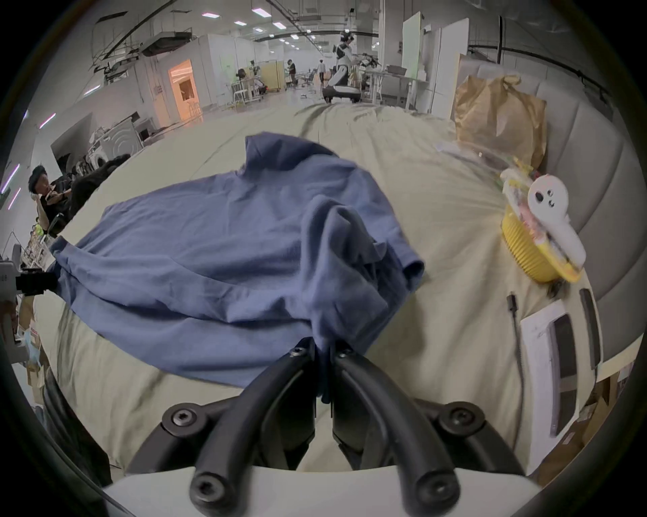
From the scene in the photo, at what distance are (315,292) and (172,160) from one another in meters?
0.616

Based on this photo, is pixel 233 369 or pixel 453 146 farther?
pixel 453 146

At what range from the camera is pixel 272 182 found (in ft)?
0.841

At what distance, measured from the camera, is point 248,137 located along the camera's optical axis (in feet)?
0.838

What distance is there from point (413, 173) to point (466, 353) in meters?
0.272

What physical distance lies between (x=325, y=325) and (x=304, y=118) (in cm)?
61.6

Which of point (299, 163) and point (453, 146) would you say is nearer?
point (299, 163)

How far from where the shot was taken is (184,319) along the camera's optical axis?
0.473ft

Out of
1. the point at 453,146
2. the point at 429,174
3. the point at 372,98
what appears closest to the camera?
the point at 429,174

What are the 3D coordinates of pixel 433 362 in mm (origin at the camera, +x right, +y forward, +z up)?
(87, 122, -83)

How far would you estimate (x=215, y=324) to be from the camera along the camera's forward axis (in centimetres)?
14.3

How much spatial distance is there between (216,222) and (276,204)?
8.1 cm

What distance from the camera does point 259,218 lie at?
215mm

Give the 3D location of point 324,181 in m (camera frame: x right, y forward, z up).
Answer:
(0.001, 0.249, 0.107)

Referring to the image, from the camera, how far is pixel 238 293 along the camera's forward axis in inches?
6.20

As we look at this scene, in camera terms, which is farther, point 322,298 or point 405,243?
point 405,243

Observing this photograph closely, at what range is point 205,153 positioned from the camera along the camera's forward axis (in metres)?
0.373

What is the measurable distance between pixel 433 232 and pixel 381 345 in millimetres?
145

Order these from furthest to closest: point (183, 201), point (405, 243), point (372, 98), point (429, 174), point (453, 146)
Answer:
point (372, 98) → point (453, 146) → point (429, 174) → point (183, 201) → point (405, 243)

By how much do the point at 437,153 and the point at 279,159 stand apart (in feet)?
1.101

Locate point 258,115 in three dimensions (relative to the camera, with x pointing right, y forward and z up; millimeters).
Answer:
(-254, 583, 561)

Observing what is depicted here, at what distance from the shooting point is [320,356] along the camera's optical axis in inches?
3.62

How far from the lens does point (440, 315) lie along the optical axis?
5.69 inches
